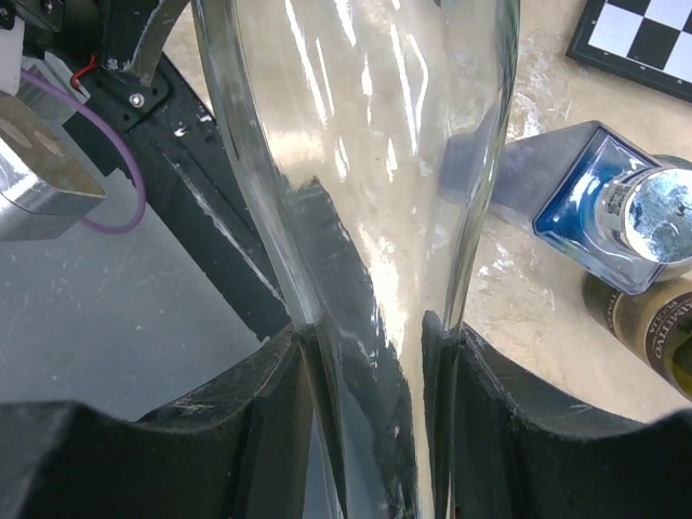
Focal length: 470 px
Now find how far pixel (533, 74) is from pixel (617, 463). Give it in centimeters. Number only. 46.2
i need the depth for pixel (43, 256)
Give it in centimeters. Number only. 53.3
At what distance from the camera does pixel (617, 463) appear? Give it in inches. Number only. 1.6
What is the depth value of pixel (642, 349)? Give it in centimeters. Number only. 33.1
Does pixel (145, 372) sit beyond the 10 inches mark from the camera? yes
